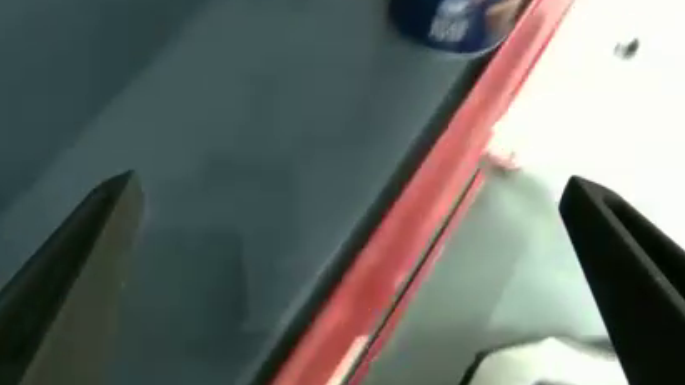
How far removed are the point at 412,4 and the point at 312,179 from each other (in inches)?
4.02

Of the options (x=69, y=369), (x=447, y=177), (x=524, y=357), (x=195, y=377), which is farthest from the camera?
(x=524, y=357)

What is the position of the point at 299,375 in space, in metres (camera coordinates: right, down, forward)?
(-0.018, 0.075, 0.219)

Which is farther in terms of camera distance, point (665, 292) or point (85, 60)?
point (85, 60)

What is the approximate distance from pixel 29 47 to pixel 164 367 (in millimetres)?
199

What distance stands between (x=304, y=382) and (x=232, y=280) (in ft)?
0.177

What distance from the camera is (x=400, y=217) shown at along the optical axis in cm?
26.0

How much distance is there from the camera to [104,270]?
101 mm

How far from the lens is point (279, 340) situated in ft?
0.736

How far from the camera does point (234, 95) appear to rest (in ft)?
0.931

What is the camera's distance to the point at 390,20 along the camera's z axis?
30.9 cm

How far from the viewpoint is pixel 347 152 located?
0.885 feet

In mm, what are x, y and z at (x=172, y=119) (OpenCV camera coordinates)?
(-87, -37, 276)

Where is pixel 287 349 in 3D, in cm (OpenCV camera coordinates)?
(-2.3, 6.6, 22.3)

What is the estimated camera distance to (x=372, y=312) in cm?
24.9

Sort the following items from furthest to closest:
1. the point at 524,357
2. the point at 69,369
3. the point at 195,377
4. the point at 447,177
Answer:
1. the point at 524,357
2. the point at 447,177
3. the point at 195,377
4. the point at 69,369

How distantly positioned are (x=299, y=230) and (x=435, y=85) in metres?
0.108

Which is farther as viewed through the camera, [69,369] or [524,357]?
[524,357]

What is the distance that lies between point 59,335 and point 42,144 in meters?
0.219

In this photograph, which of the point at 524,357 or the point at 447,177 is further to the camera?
the point at 524,357

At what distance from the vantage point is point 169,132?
273mm

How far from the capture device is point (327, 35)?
11.96 inches
